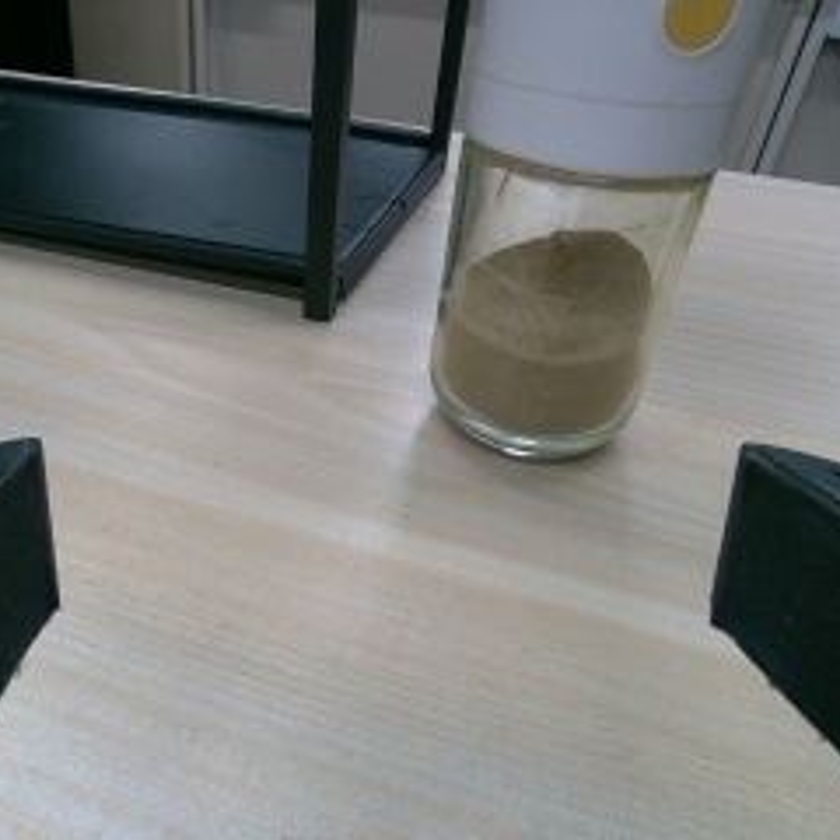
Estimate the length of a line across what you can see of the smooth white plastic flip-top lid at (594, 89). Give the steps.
Real size ≈ 5.7 cm
Edges: (470, 89), (743, 89)
Size in pixels = 743 - 470 = 273 px
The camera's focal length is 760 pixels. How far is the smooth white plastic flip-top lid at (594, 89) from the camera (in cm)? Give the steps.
Depth = focal length · real size / size in pixels = 760 · 5.7 / 273 = 15.9 cm
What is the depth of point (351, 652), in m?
0.158
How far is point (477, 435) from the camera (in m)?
0.212
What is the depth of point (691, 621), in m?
0.170
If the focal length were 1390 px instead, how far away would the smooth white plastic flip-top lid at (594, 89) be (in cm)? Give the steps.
Depth = focal length · real size / size in pixels = 1390 · 5.7 / 273 = 29.0 cm
